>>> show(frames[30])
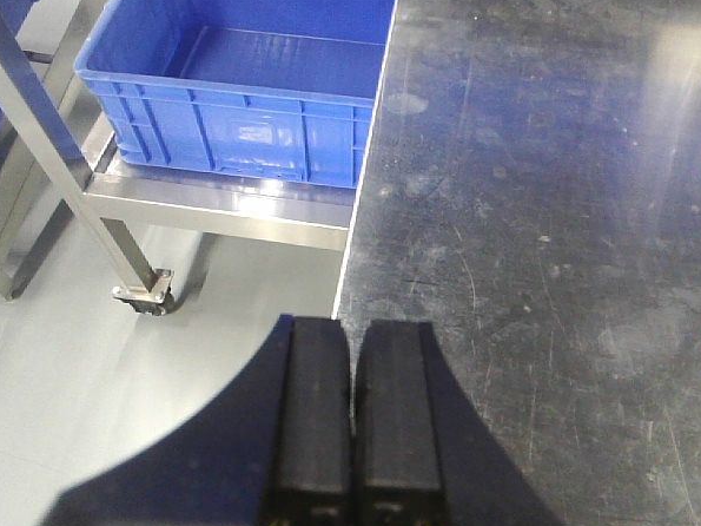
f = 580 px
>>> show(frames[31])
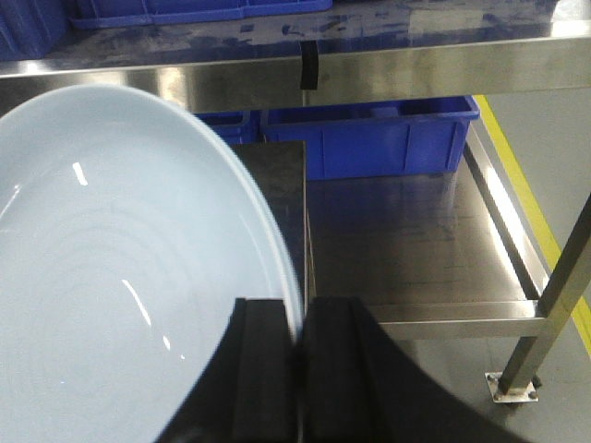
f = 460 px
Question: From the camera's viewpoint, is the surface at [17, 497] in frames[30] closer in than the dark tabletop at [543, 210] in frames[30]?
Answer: no

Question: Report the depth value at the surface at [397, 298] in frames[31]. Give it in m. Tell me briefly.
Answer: About 0.872 m from the camera.

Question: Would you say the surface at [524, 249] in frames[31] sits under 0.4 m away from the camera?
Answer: no

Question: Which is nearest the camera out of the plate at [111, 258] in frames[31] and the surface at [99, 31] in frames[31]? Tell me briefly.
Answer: Pretty sure it's the plate at [111, 258] in frames[31].

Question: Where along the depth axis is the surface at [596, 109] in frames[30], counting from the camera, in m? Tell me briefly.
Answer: About 0.334 m from the camera.

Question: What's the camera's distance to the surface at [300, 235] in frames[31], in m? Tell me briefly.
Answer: About 0.430 m from the camera.

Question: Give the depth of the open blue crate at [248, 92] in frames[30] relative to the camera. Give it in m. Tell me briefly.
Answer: 0.669 m, roughly.

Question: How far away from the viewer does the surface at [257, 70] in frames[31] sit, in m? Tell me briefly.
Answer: Approximately 0.484 m.

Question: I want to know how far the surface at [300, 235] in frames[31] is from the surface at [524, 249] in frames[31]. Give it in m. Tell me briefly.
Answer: They're about 0.673 m apart.

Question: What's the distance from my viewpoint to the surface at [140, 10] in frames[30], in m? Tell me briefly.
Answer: Roughly 0.815 m from the viewpoint.

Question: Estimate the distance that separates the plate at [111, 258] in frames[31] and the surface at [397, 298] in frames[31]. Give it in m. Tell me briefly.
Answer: My estimate is 0.770 m.

